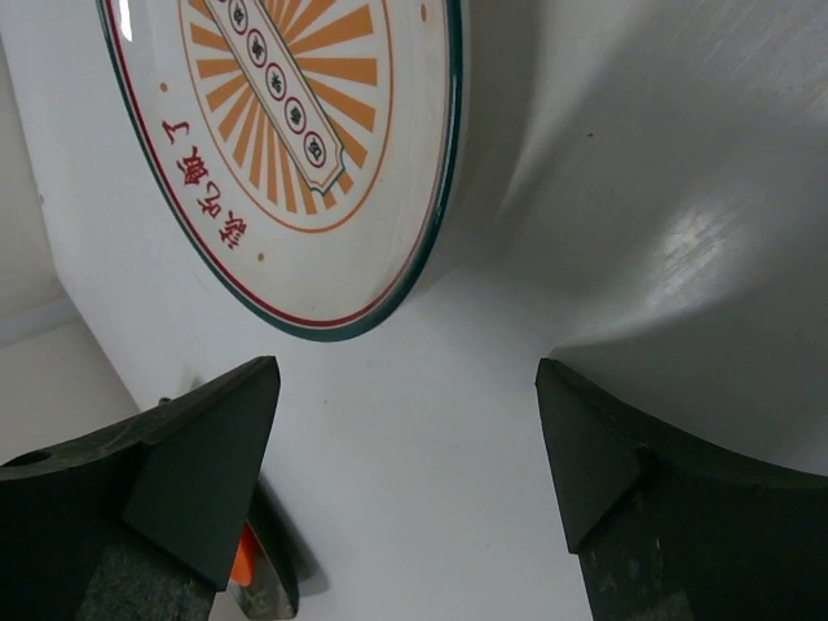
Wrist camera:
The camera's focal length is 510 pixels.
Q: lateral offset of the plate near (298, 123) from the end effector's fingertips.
Should be 41 millimetres to the left.
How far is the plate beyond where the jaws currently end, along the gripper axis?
I'd say 89 millimetres.
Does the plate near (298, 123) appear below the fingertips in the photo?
No.
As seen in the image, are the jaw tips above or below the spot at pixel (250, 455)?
The jaw tips appear above the spot at pixel (250, 455) in the image.
